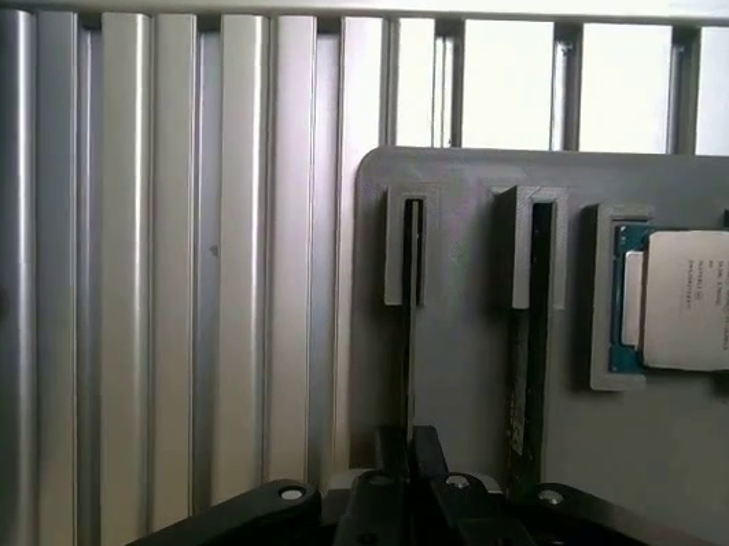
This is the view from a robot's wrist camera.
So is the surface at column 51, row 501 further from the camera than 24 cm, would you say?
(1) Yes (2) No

(2) No

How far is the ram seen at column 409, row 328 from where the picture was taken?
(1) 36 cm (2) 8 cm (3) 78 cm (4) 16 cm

(4) 16 cm

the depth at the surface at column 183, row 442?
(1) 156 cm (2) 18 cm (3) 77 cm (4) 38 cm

(2) 18 cm

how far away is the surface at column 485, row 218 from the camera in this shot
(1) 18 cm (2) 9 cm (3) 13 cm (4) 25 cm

(1) 18 cm

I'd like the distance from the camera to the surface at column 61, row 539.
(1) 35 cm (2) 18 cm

(2) 18 cm

